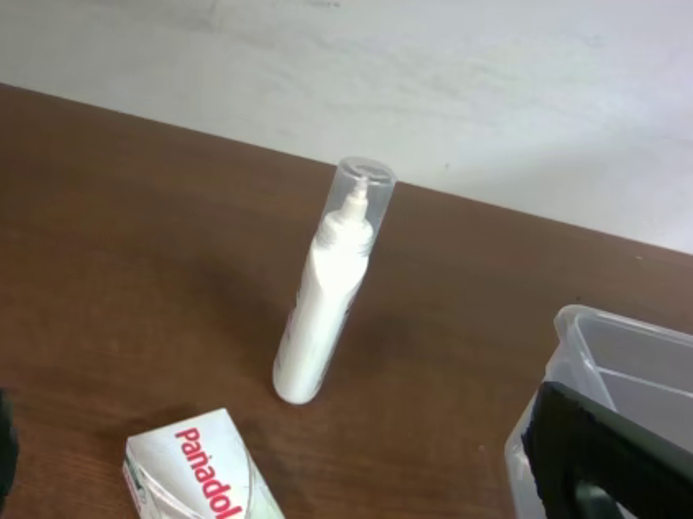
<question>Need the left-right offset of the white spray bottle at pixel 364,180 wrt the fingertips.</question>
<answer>right by 4 centimeters</answer>
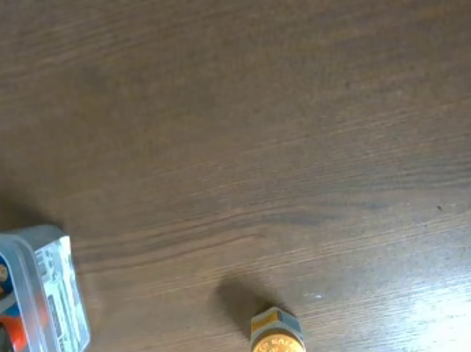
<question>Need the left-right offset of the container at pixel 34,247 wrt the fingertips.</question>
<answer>left by 13 centimeters</answer>
